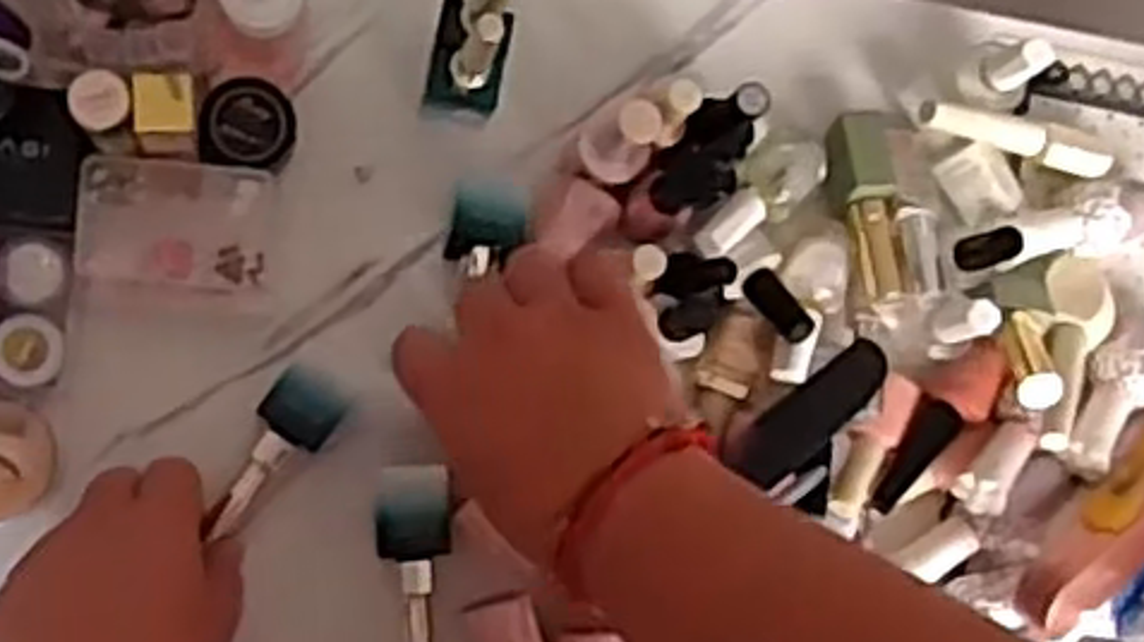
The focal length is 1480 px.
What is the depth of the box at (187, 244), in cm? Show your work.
Opposite edges: (75, 234), (274, 234)
Actual size ≈ 8.3 cm
Apparent size = 274 − 75 = 199 px
Depth = focal length × actual size ÷ apparent size = 1480 × 8.3 ÷ 199 = 61.7 cm
